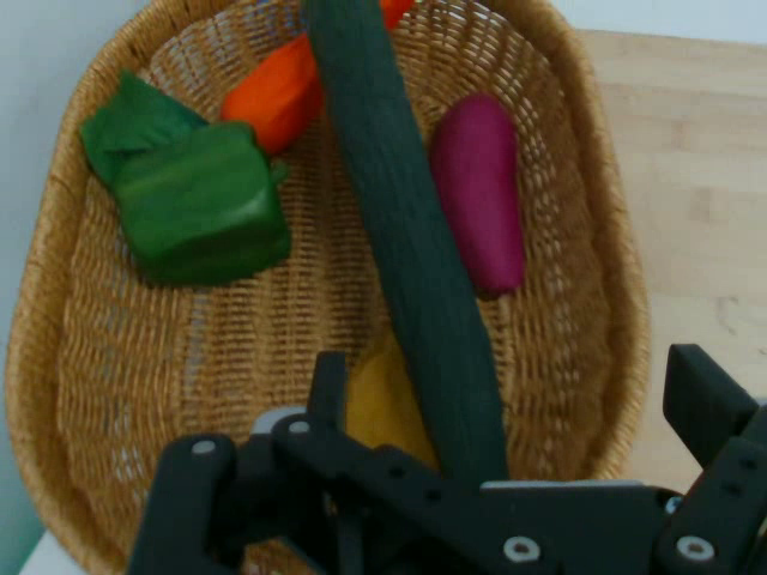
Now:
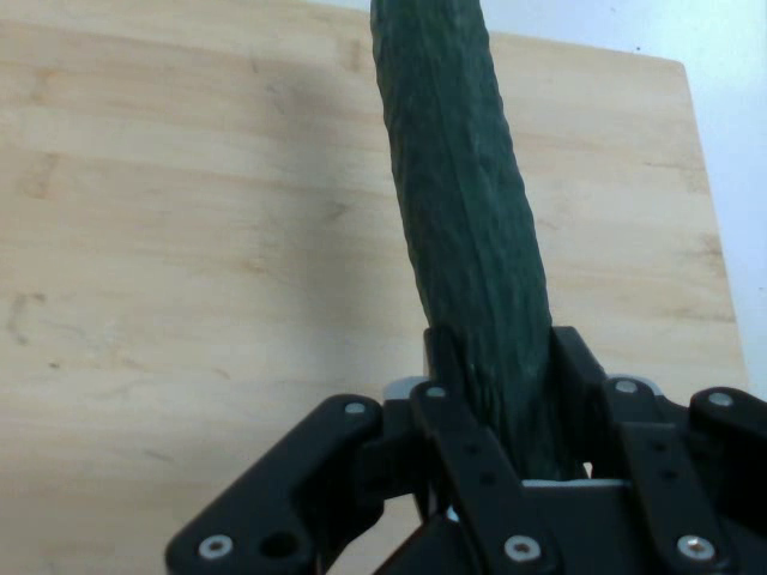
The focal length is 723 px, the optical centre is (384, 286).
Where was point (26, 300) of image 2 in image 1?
[724, 301]
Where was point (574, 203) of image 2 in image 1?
out of view
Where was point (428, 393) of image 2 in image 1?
on the gripper
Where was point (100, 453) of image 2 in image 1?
out of view
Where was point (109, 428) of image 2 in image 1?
out of view
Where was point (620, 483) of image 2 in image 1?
on the gripper
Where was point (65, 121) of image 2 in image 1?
[706, 165]
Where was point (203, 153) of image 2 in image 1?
out of view
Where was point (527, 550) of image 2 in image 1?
on the gripper
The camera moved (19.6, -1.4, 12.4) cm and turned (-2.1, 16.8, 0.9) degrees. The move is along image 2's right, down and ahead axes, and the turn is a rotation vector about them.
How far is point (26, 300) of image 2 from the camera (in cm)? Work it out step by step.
Match in image 1: (724, 301)
Lens distortion: small
Without the rotation = (724, 301) rotated by (2.1, -16.8, -0.9) degrees = (491, 271)
Parallax in x = 491 - 26 = 465 px
Pixels from centre = 491 - 384 = 107 px
Depth = (focal length * move right - pixels from centre * move ahead) / parallax = (723 * 19.6 - 107 * 12.4) / 465 = (14170.8 - 1326.8) / 465 = 12844 / 465 = 27.6 cm
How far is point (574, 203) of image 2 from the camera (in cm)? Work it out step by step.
Match in image 1: out of view, so can't triangulate
Depth by eye: about 35.8 cm
